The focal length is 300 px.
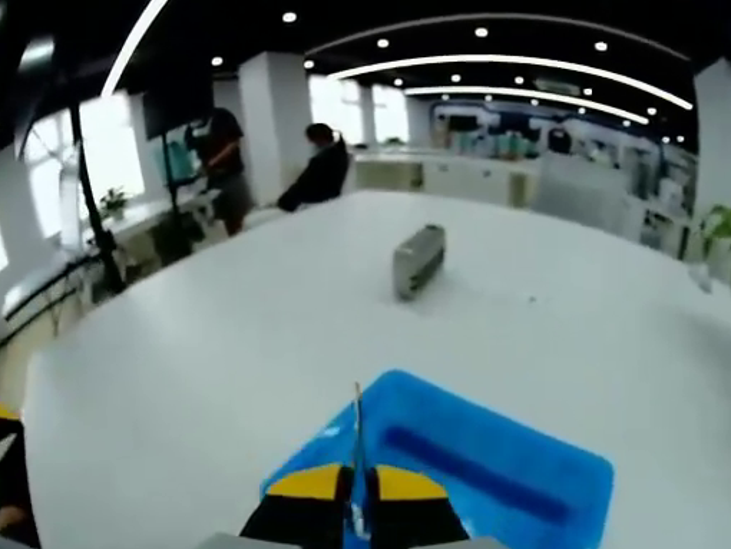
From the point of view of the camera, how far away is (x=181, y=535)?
120 mm

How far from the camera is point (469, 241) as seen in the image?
579 mm

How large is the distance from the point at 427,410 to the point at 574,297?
33.2 centimetres

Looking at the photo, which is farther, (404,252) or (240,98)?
(240,98)

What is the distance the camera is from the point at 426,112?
5342 millimetres

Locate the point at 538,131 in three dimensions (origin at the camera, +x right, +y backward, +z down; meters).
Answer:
(2.725, -3.890, -2.374)

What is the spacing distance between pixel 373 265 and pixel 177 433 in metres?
0.371

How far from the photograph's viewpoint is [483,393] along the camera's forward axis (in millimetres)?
238

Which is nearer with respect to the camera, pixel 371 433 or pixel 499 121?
pixel 371 433

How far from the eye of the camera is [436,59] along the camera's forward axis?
3.421 meters

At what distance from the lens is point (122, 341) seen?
1.106 ft

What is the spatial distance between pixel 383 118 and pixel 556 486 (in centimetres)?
598.6

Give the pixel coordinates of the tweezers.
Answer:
(359, 452)

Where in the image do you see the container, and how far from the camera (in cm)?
[493,476], 15.7 cm

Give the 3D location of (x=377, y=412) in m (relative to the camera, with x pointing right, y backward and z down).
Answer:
(0.009, -0.190, 0.093)

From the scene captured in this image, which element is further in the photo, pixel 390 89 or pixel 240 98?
pixel 390 89

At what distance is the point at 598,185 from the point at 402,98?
5.307 meters

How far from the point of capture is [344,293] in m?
0.413

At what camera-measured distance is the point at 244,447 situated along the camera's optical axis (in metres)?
0.197
